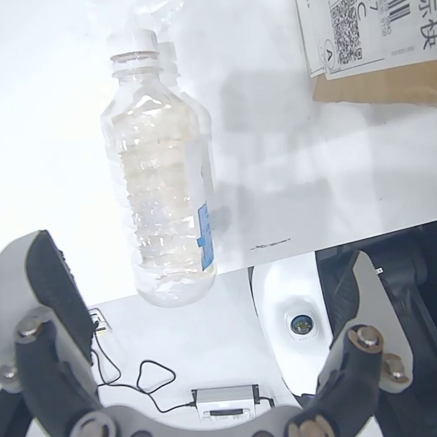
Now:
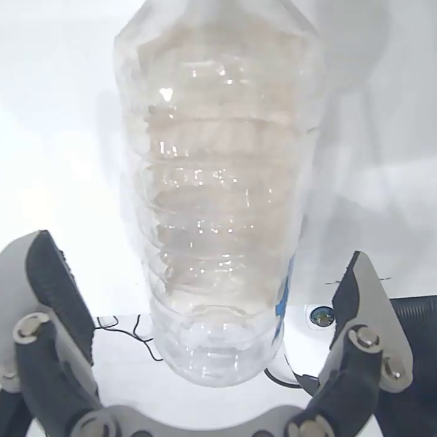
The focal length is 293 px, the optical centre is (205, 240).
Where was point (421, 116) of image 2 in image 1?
[267, 133]
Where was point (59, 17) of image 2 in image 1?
[74, 107]
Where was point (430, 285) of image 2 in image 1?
[319, 240]
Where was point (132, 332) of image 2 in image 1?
[135, 385]
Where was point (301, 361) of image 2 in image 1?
[296, 378]
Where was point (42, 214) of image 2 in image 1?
[62, 221]
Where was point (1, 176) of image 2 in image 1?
[38, 198]
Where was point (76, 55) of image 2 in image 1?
[83, 124]
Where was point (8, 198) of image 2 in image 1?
[41, 212]
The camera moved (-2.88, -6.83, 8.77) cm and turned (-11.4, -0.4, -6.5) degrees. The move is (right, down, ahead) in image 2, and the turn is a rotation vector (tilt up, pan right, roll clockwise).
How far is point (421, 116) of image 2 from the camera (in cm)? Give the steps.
Same point in image 1: (267, 133)
Lens distortion: too large to triangulate
Depth ≈ 11.6 cm
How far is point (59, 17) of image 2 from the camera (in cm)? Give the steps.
Same point in image 1: (74, 107)
Lens distortion: too large to triangulate
Depth ≈ 10.6 cm
